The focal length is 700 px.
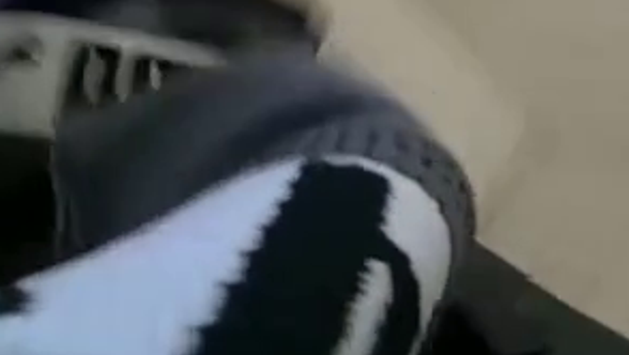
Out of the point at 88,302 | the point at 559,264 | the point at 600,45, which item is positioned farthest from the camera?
the point at 559,264

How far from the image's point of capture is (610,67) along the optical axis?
0.975 feet

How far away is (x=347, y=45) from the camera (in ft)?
1.184

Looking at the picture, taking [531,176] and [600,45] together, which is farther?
[531,176]

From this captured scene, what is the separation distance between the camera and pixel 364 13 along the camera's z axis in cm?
36.2

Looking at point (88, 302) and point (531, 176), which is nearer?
point (88, 302)

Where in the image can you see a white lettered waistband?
(255, 276)

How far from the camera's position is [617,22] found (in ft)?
0.884

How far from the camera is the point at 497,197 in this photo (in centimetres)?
40.2

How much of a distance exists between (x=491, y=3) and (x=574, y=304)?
5.64 inches

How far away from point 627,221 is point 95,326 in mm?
319

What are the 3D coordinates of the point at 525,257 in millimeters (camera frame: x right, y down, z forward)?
(108, 40, 361)

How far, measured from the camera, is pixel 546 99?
0.355 m

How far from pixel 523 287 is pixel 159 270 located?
3.8cm

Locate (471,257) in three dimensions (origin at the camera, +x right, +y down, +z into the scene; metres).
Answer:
(0.018, 0.009, 0.082)

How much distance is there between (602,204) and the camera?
1.134ft

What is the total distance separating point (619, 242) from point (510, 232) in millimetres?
66

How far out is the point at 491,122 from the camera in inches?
15.68
